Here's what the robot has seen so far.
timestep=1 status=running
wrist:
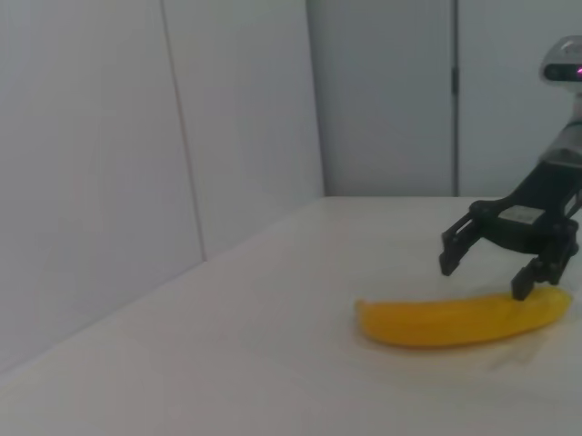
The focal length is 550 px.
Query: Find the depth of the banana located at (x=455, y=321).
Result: Approximately 45.3 cm.
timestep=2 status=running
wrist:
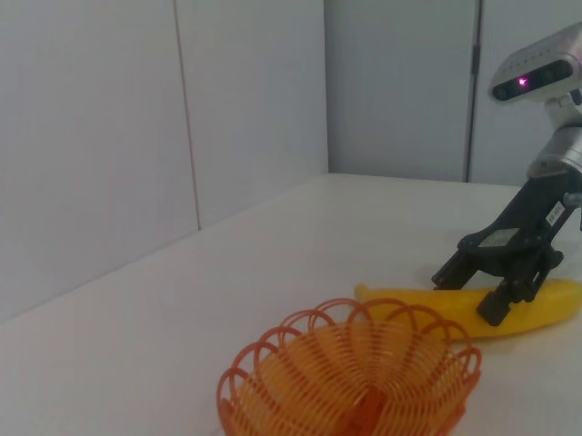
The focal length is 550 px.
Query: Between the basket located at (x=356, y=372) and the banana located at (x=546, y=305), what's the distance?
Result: Approximately 17.7 cm.
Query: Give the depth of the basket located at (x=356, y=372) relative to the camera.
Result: Approximately 36.2 cm.
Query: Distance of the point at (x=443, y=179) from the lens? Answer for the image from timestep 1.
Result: Approximately 93.3 cm.
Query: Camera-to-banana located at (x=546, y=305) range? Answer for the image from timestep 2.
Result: Approximately 43.6 cm.
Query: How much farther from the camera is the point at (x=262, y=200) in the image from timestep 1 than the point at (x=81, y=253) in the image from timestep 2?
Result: 31.7 cm.
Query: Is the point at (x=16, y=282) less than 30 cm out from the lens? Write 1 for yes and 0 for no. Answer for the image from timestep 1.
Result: 0
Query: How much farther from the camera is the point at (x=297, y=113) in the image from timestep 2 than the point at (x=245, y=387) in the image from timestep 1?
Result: 44.9 cm.
